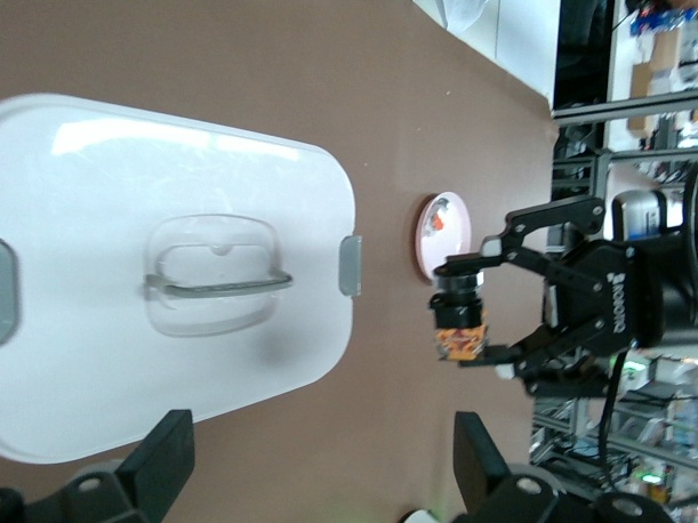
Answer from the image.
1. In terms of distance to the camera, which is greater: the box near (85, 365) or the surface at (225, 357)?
the surface at (225, 357)
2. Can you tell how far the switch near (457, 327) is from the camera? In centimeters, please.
31.2 cm
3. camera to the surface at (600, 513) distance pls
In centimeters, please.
9.5 cm
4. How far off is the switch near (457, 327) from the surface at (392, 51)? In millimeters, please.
565 mm
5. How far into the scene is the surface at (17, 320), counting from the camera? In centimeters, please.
25.8 cm
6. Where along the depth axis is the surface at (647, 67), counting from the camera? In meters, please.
1.879 m
